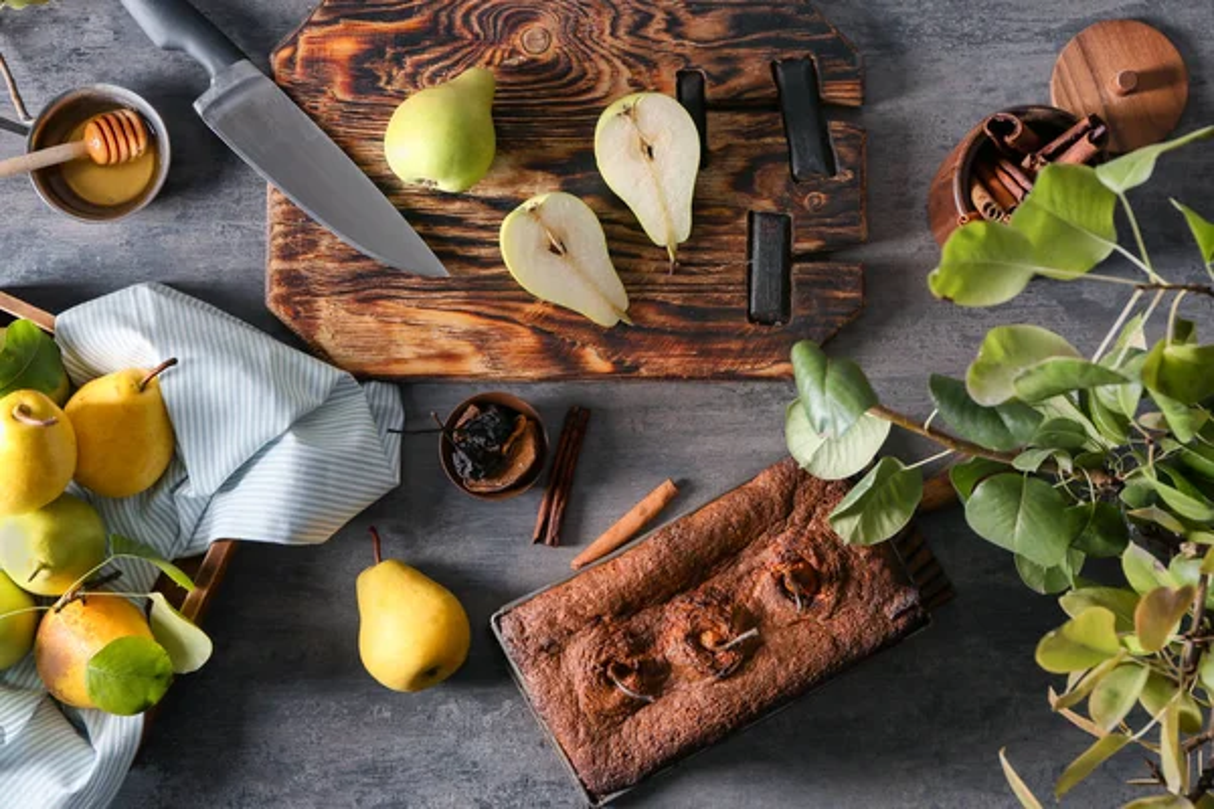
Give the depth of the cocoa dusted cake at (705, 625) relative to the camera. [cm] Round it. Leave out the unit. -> 105
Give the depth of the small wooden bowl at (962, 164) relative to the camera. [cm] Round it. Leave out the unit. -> 107
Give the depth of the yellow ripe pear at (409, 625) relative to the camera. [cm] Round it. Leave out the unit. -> 106
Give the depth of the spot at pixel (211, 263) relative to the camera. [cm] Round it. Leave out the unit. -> 113
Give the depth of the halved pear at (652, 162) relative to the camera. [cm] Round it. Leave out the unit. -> 107
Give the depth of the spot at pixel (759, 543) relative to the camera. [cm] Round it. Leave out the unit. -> 108
